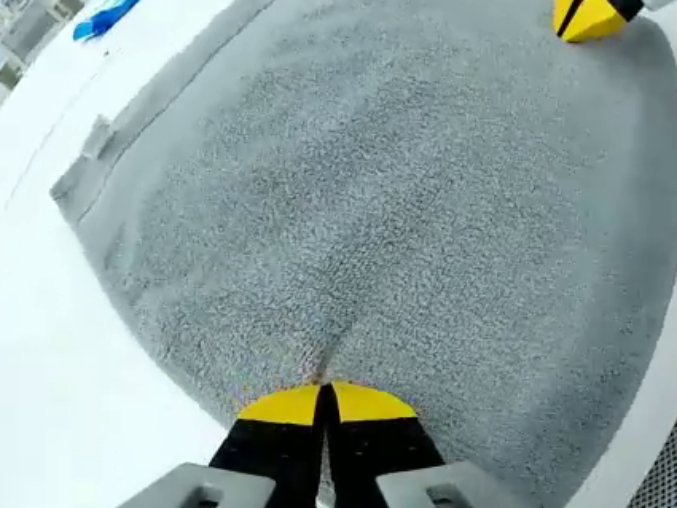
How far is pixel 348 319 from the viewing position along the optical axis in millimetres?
126

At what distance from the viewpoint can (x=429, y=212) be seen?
0.131 m

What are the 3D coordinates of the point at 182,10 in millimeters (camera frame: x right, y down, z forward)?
(-174, -263, 268)

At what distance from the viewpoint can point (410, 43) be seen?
16.4cm

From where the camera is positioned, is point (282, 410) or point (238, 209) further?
point (238, 209)

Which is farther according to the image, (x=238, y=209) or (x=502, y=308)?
(x=238, y=209)

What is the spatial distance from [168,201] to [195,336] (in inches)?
2.99

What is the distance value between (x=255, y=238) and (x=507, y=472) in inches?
5.60

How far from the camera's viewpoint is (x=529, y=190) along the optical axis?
4.90 inches

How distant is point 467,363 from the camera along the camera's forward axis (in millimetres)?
109

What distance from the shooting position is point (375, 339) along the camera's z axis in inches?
4.75

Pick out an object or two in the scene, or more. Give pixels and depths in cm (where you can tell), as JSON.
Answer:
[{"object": "white table", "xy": [18, 322]}, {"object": "grey towel", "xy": [384, 163], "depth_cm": 14.3}]

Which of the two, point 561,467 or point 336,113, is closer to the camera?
point 561,467

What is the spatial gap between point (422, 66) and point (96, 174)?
237 millimetres

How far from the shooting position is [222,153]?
16.6cm

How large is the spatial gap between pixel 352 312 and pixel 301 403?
0.042 meters

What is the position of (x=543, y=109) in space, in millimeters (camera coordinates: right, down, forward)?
(103, -71, 134)

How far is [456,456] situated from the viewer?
101mm
